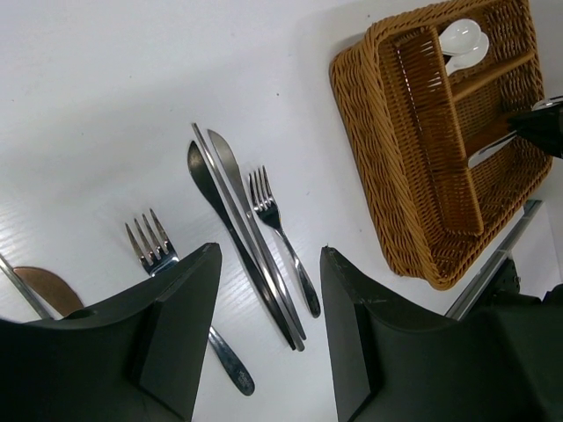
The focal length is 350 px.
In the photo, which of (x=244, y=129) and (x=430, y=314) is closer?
(x=430, y=314)

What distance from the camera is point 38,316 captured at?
8.58 inches

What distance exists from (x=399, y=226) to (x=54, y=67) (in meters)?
0.330

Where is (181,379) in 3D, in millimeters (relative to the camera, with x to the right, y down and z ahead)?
(-29, 48, 99)

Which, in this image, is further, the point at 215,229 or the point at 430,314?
the point at 215,229

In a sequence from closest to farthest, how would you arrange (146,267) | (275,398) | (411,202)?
(146,267), (275,398), (411,202)

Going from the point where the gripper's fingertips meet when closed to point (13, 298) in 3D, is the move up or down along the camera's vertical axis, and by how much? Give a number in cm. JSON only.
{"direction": "down", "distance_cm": 3.5}

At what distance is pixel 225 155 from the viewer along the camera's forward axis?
293 mm

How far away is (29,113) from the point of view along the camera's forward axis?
0.215 metres

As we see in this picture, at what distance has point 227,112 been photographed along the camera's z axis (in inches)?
11.56

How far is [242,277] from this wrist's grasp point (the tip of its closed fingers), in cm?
16.1

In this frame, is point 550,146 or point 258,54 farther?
point 550,146

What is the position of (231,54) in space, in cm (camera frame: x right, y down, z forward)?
(-4.3, -13.8, 29.6)

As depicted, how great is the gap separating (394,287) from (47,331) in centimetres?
42.7

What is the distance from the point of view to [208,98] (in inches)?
11.19

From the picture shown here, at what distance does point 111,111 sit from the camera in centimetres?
24.2

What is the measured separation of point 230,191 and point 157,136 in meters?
0.073

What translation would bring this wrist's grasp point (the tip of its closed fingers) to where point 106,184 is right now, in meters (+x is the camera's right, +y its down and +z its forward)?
(-0.117, -0.038, 0.091)

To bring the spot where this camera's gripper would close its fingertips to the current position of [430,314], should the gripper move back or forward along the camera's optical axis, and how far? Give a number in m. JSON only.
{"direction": "back", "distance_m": 0.073}

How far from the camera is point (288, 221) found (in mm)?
332

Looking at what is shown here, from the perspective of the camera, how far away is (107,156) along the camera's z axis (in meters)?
0.241

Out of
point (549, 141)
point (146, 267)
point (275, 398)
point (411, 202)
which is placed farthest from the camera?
point (549, 141)

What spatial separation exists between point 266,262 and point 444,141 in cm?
26.7

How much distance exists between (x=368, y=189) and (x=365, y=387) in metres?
0.331

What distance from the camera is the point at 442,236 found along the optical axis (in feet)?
1.535

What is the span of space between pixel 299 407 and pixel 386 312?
315 millimetres

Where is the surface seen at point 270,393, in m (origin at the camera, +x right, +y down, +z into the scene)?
(-0.010, 0.168, 0.321)
